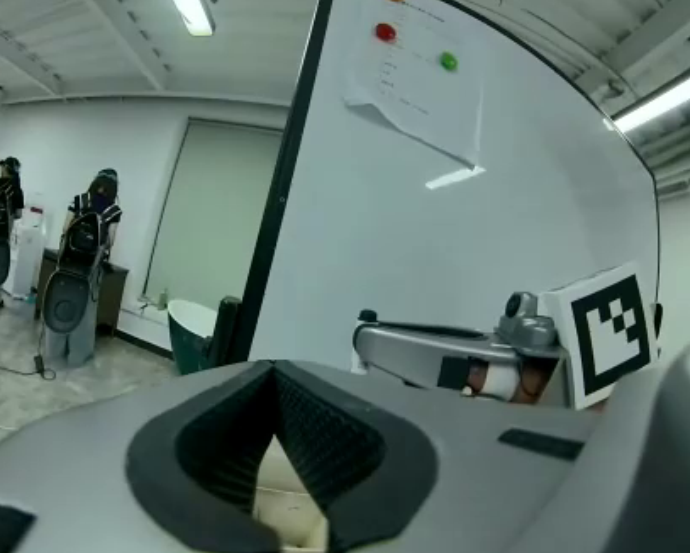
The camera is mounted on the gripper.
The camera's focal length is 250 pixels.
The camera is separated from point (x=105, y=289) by 177.4 centimetres.
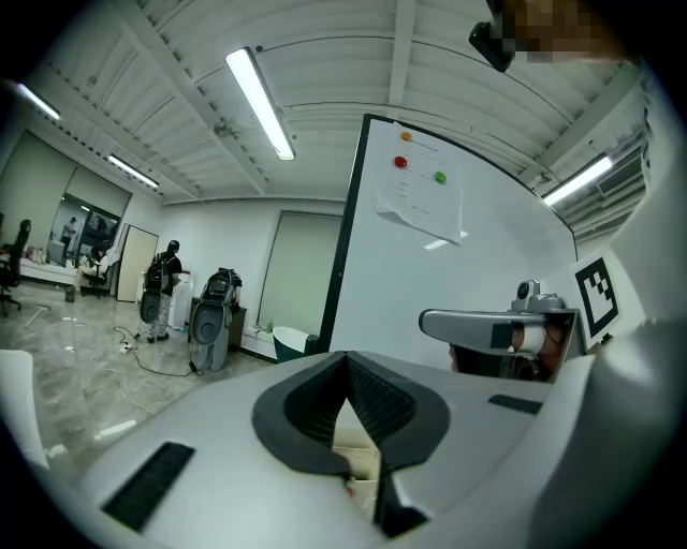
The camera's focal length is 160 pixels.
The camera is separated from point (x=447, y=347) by 26.9 centimetres.
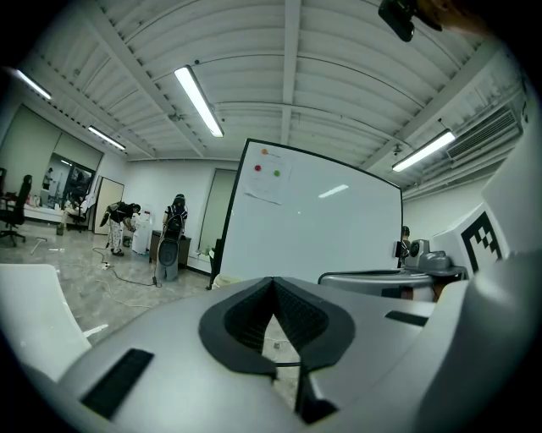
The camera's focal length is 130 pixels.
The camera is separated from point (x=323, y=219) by 63.9 centimetres.
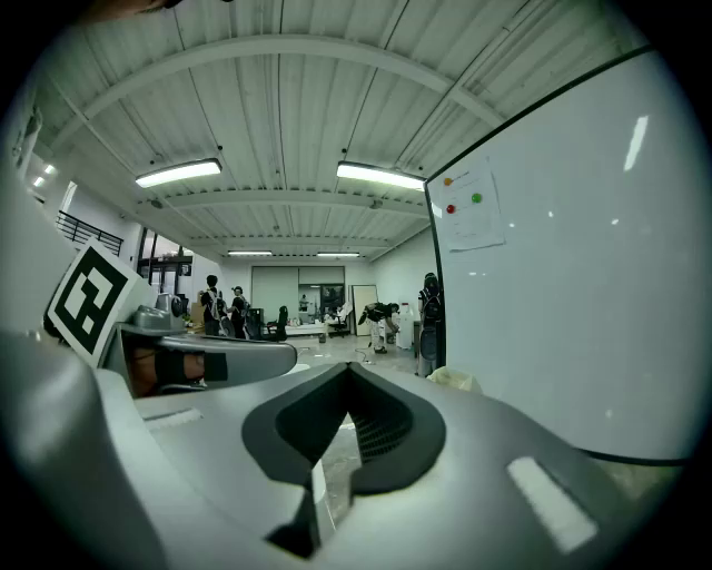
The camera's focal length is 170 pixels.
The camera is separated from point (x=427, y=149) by 155.9 centimetres.
